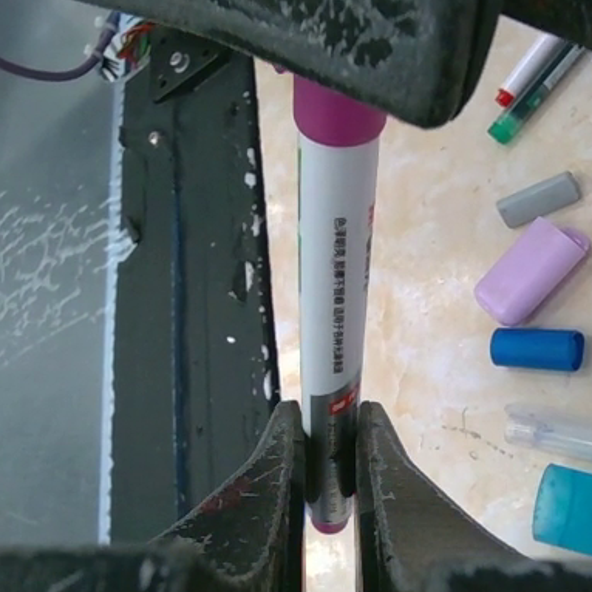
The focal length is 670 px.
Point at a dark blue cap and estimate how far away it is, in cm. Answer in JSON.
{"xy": [537, 350], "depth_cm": 24.0}
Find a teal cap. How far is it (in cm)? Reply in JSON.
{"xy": [588, 512], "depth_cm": 21.5}
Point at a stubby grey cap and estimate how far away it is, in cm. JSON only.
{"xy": [540, 200], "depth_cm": 26.3}
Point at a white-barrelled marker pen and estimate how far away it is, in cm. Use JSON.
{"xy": [334, 275], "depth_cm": 10.0}
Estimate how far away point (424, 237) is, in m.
0.30
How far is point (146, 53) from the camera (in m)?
0.48
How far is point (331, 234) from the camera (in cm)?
9.5
